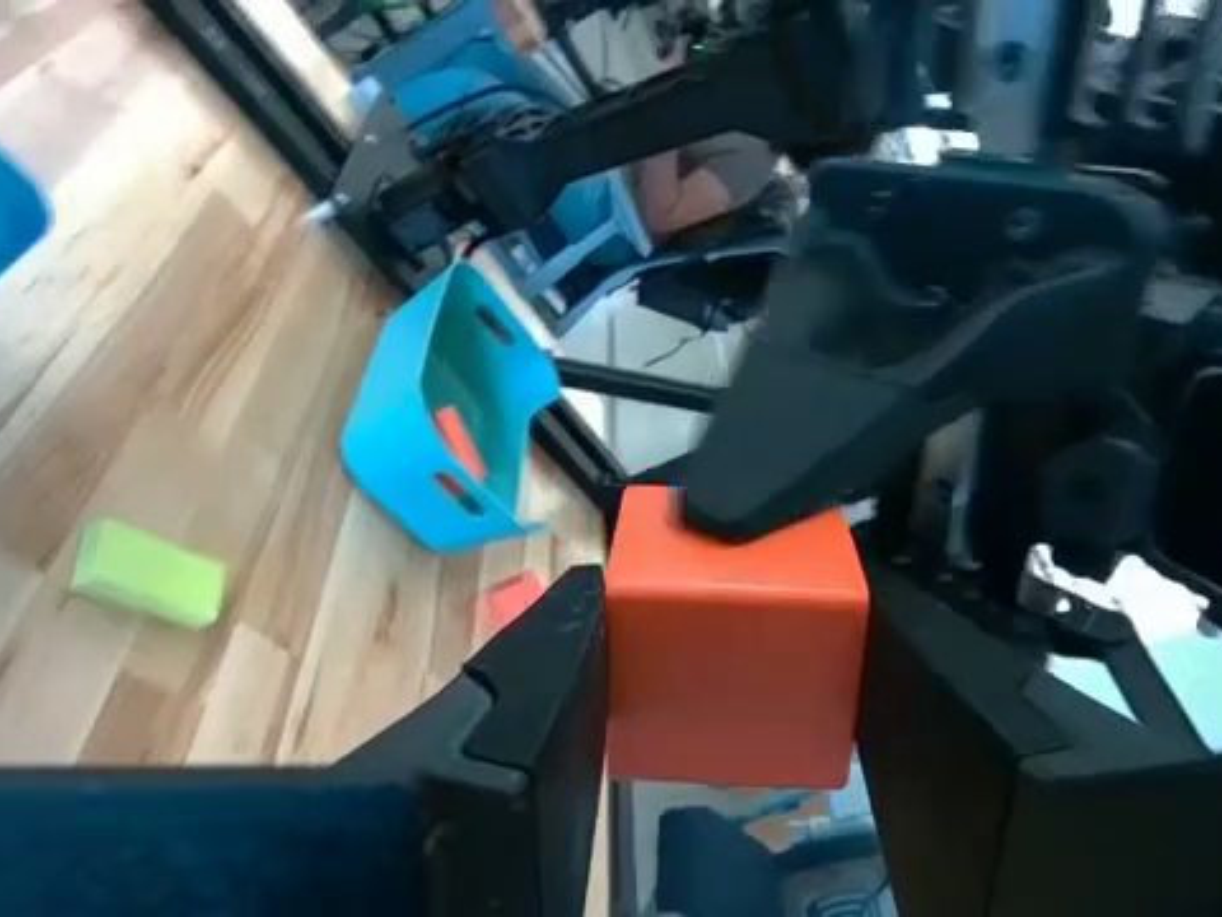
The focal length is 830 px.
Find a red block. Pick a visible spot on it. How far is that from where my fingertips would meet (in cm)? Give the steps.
Where the fingertips would meet: at (728, 610), depth ≈ 11.0 cm
Red block: at (734, 635), depth ≈ 9.2 cm
Ahead = object depth − fingertip depth = 9.2 − 11.0 = -1.8 cm
Right of the fingertips ≈ -0.1 cm
Down from the fingertips ≈ 0.0 cm
Distance = √(ahead² + right² + down²) = √((-1.8)² + (-0.1)² + 0.0²) = 1.8 cm
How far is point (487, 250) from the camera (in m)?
0.702
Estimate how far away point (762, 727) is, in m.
0.095
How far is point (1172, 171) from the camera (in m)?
0.164
